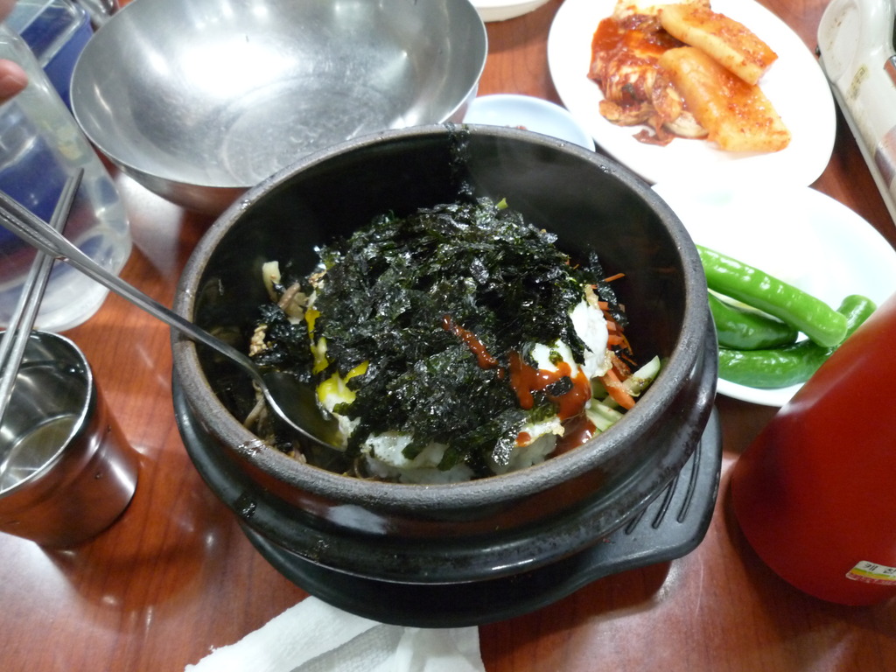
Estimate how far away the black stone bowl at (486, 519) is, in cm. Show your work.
Edges: (173, 374), (716, 374)
Real size ≈ 20.4 cm
Apparent size = 716 − 173 = 543 px
Focal length ≈ 650 px
Distance = focal length × real size ÷ apparent size = 650 × 20.4 ÷ 543 = 24.4 cm
